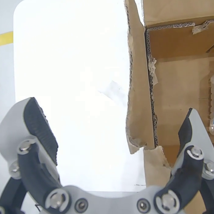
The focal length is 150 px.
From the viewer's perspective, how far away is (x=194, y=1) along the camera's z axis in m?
0.193

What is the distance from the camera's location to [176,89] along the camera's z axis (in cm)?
35.6

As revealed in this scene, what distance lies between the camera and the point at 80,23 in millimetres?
411

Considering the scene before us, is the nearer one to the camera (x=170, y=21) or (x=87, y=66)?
(x=170, y=21)

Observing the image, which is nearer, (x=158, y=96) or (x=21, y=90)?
(x=158, y=96)

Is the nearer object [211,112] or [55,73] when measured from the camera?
[211,112]

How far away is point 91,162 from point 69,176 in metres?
0.077

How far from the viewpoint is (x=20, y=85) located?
17.83 inches

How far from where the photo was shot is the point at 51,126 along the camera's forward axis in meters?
0.431

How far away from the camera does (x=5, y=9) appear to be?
118.5 centimetres

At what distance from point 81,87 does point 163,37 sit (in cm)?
24.5

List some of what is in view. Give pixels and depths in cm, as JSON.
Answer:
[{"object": "box", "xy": [180, 102], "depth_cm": 35.4}]

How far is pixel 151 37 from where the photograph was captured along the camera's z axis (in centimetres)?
24.8

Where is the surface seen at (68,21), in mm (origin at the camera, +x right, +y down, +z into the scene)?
(-114, -251, 419)

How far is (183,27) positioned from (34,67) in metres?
0.406

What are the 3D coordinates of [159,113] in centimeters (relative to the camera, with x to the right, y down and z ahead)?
(13.2, 1.6, 36.5)

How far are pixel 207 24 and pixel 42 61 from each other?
1.372 feet

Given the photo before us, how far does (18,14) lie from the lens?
0.454 m
